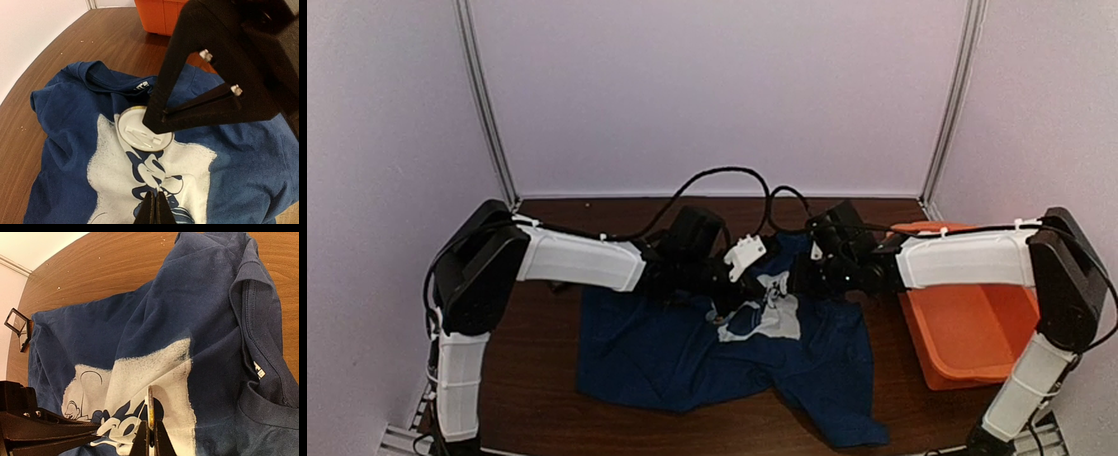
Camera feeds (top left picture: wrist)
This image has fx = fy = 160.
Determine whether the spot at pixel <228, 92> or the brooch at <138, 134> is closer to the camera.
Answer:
The spot at pixel <228, 92>.
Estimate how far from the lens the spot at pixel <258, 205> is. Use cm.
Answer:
12.3 centimetres.
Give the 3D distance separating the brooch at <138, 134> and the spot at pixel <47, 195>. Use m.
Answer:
0.148 metres.
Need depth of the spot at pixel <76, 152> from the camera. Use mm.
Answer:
143 millimetres.
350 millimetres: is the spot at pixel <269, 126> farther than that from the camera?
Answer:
No.
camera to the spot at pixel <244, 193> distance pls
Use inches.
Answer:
5.3 inches.
